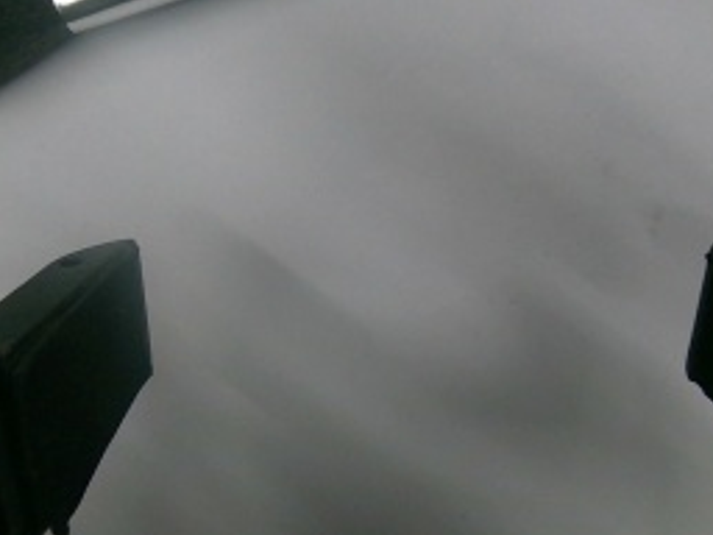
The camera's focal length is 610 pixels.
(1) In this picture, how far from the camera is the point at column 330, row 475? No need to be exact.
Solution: roughly 12 centimeters
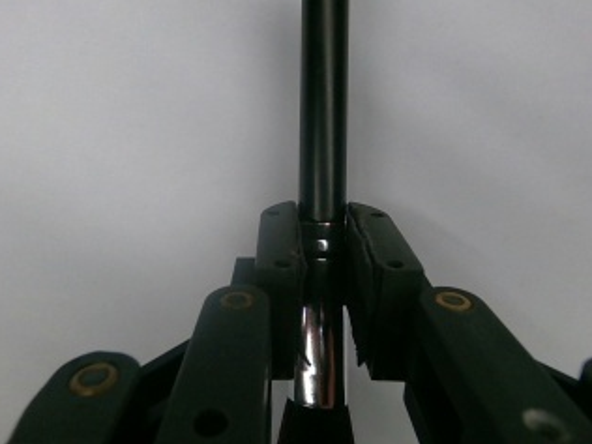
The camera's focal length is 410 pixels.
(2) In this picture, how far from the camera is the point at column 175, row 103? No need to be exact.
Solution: roughly 12 centimeters
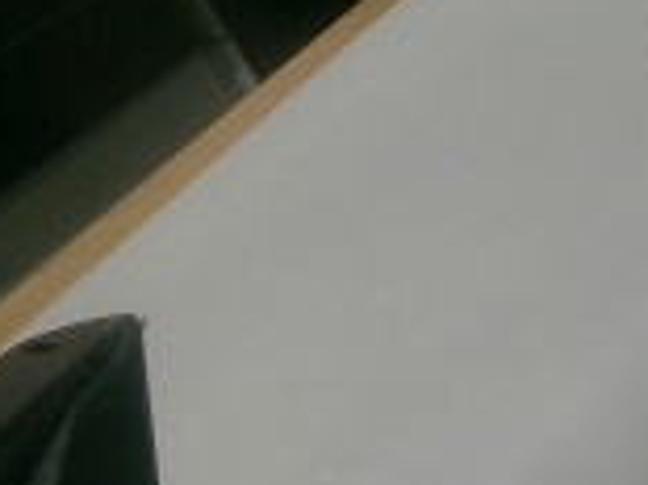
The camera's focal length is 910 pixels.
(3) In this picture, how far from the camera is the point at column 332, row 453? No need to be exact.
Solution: roughly 25 centimeters
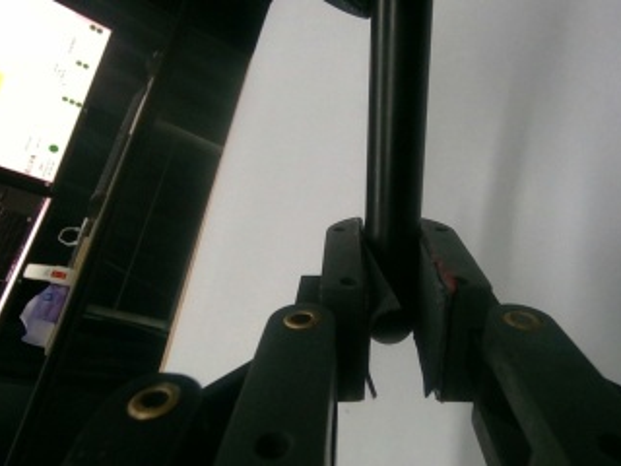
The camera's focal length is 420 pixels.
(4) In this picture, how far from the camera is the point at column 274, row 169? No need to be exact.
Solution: roughly 34 centimeters
